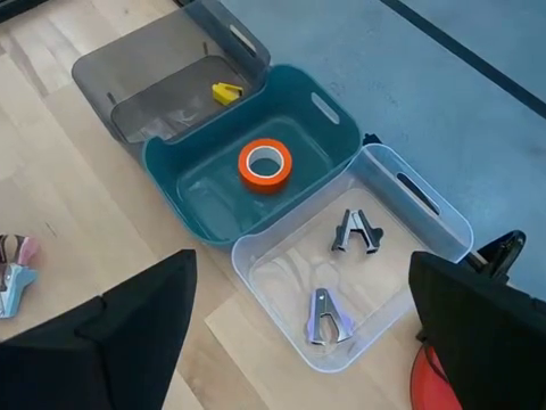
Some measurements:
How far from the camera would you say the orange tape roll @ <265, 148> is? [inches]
The depth is 17.1 inches.
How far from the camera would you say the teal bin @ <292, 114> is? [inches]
The depth is 18.2 inches.
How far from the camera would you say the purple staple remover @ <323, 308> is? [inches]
The depth is 14.8 inches.
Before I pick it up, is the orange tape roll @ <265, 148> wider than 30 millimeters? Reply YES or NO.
YES
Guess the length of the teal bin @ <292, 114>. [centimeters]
Best guess, 21.3 centimeters.
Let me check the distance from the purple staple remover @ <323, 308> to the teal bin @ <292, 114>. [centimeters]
Roughly 23.5 centimeters in a straight line.
